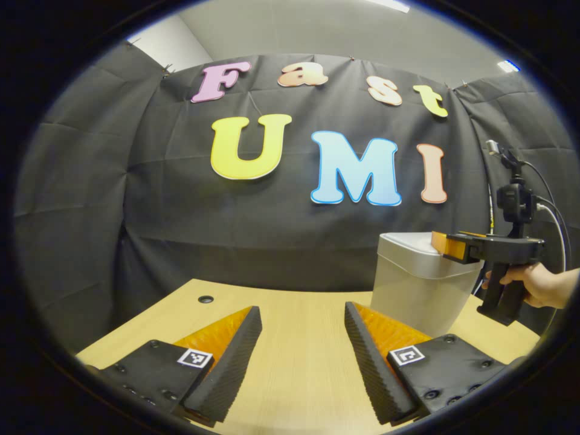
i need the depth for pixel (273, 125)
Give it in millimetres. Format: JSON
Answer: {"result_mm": 735}
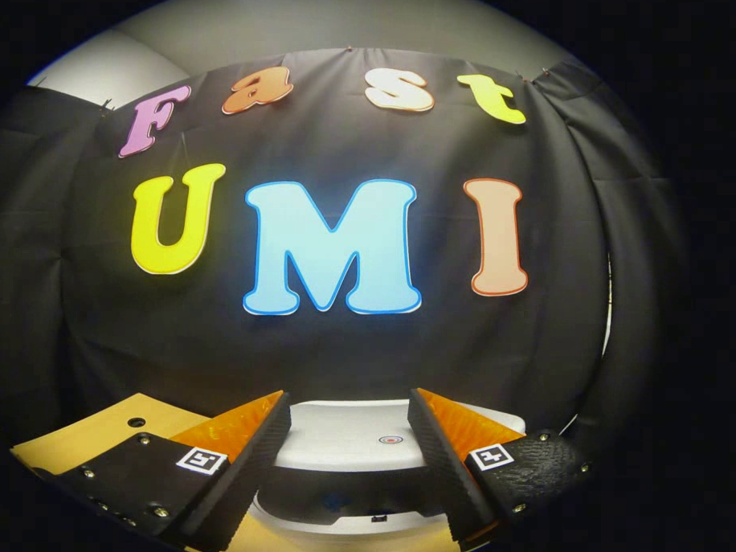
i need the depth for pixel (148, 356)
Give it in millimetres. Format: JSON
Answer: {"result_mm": 456}
